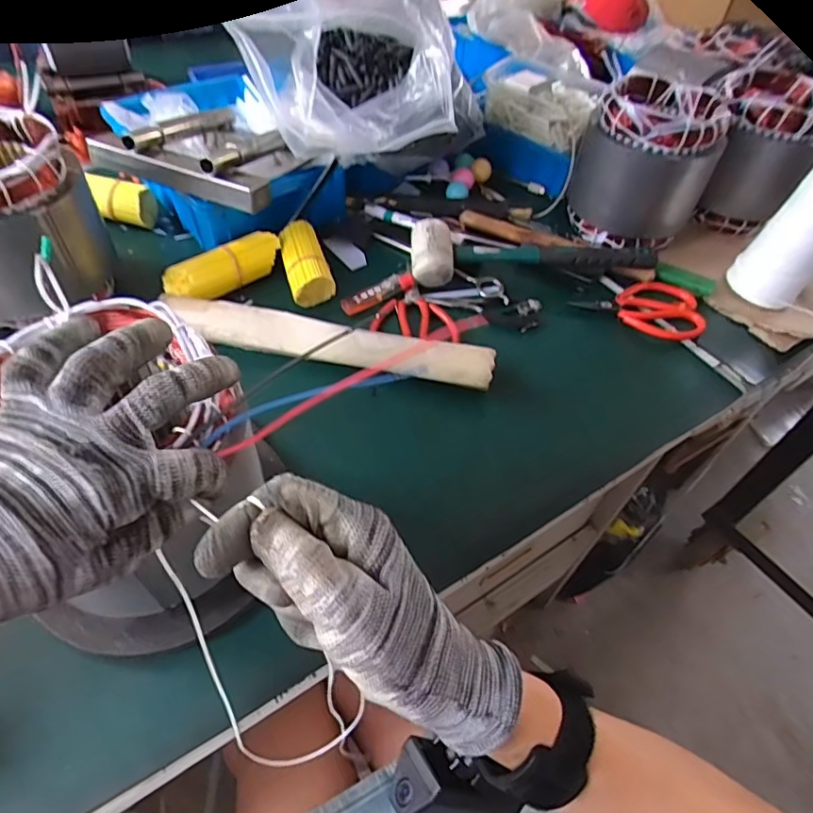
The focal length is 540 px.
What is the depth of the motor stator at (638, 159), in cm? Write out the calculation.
Edges: (686, 83), (607, 243)
Actual size ≈ 22.1 cm
Size in pixels = √((686 − 607)² + (243 − 83)²) = 178 px
Depth = focal length × actual size / size in pixels = 540 × 22.1 / 178 = 67.0 cm
